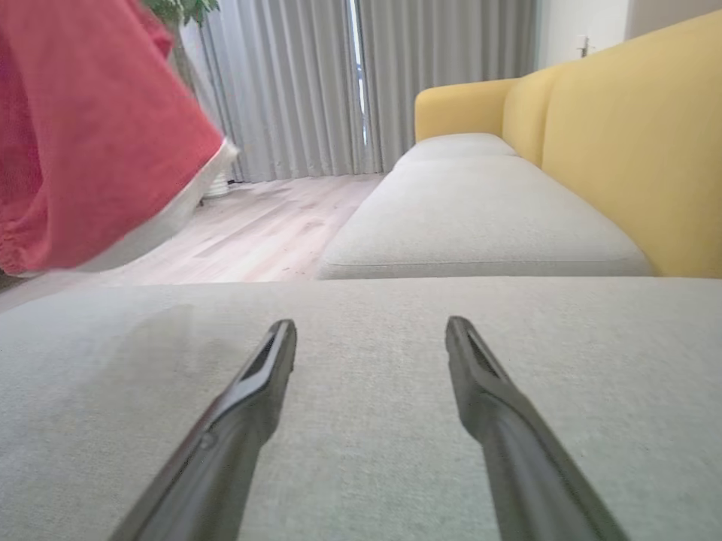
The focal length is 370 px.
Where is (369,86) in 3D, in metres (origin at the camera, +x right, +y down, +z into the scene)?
(0.079, -1.656, 3.475)

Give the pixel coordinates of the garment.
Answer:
(50, 128)

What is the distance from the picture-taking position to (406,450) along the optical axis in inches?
8.35

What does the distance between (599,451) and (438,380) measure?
10.4cm

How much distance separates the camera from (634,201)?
2.213 ft

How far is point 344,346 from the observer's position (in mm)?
314

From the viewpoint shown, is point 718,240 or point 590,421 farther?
point 718,240

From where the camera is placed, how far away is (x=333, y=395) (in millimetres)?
260

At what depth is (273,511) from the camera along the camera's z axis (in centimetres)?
18.8

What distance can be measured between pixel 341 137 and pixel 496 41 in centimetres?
153.1

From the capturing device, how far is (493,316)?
1.116ft

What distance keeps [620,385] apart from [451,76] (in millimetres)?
3564

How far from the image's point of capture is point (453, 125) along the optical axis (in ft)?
8.614

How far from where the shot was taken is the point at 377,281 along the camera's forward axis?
449 mm

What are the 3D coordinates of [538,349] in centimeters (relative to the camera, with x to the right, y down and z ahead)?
(14.0, 6.3, 28.6)

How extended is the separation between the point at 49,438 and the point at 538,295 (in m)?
0.435

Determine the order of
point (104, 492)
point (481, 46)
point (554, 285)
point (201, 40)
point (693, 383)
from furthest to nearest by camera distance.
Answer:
point (201, 40) → point (481, 46) → point (554, 285) → point (693, 383) → point (104, 492)

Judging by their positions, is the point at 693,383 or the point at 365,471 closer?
the point at 365,471
